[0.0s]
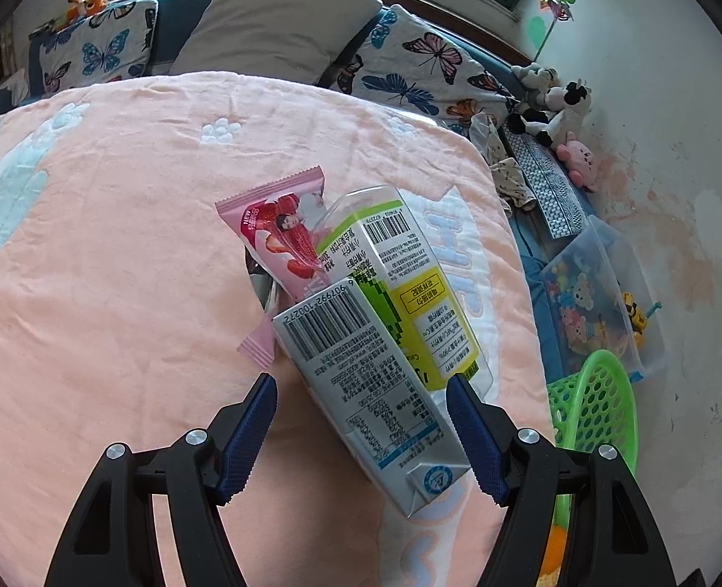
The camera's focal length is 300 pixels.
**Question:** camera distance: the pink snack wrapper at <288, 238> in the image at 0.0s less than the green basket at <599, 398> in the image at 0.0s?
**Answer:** yes

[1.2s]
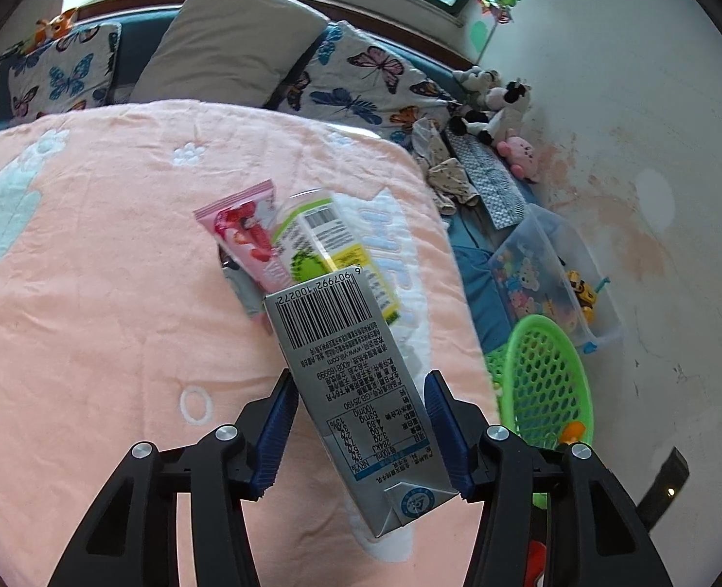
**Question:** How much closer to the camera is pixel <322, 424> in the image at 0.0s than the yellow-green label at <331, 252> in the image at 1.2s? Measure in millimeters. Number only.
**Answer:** 38

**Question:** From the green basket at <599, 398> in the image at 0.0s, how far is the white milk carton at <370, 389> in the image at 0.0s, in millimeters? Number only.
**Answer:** 438

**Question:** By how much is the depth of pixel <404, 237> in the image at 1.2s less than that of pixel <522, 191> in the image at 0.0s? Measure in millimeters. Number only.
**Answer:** 510

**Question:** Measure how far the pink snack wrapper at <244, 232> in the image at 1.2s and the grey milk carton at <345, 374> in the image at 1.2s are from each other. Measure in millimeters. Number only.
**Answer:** 181

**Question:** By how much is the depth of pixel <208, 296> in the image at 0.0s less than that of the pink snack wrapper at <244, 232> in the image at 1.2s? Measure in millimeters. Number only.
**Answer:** 61

